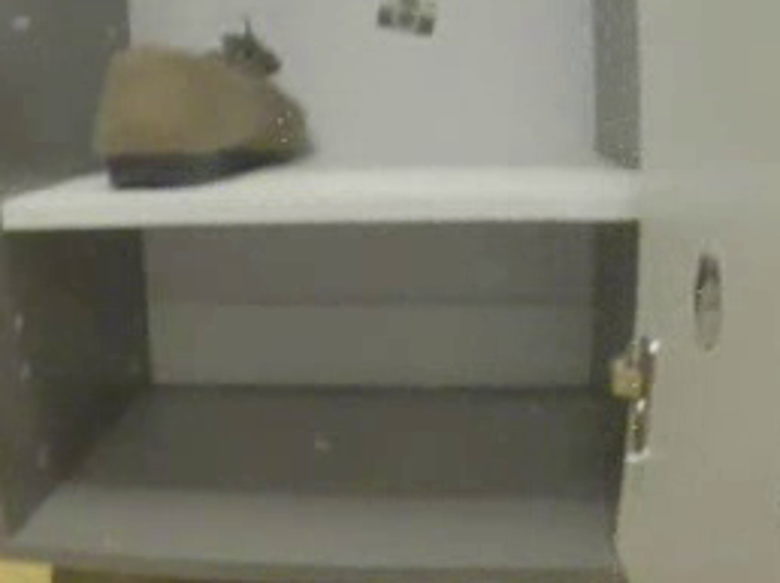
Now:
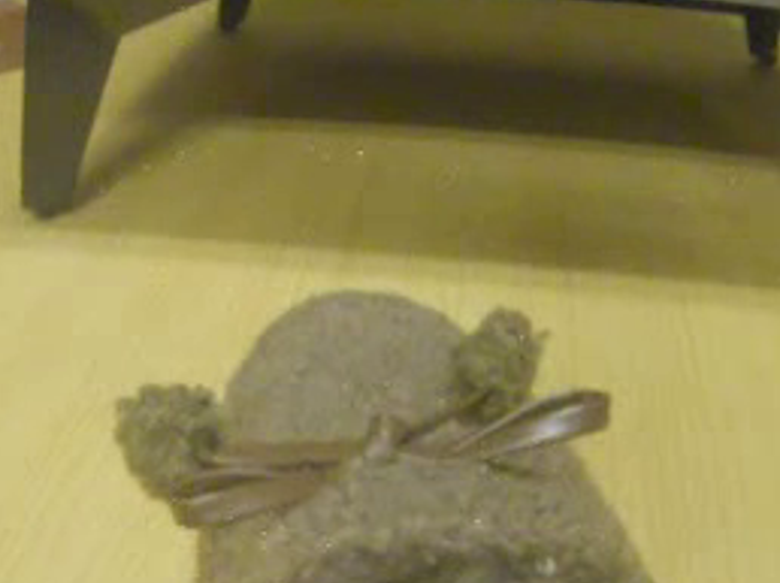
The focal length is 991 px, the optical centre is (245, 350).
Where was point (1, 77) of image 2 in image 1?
[14, 554]
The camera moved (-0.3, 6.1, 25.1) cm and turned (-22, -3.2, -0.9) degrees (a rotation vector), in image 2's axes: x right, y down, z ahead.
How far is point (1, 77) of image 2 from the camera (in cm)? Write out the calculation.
Match in image 1: (14, 554)
Lens distortion: too large to triangulate
Depth by eye ≈ 52.1 cm
